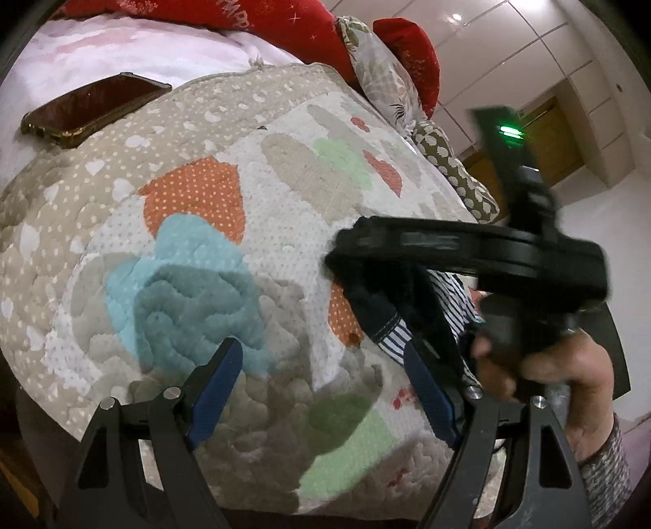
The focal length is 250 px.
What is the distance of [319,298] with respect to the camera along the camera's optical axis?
0.17 meters

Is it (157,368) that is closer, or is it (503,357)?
(157,368)

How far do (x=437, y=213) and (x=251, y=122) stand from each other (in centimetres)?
39.5

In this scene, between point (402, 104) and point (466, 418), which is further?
point (402, 104)

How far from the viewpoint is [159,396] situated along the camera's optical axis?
0.07 metres

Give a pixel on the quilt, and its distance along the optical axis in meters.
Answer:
(195,252), 0.120 meters

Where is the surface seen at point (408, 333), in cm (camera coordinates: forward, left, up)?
(18.7, -6.7, -4.8)

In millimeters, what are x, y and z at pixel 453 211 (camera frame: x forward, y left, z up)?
(562, -333, 156)

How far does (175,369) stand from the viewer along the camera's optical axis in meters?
0.10

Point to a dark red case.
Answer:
(94,108)

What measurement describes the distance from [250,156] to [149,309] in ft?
0.52

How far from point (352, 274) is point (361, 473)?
0.504 ft

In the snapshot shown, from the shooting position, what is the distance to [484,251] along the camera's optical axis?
0.10 metres

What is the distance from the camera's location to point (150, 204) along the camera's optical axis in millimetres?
109

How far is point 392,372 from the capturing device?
18.5cm

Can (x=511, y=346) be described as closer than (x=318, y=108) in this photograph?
Yes

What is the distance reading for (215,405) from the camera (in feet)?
0.25

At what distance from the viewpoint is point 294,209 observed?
7.81 inches

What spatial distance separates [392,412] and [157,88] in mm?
365
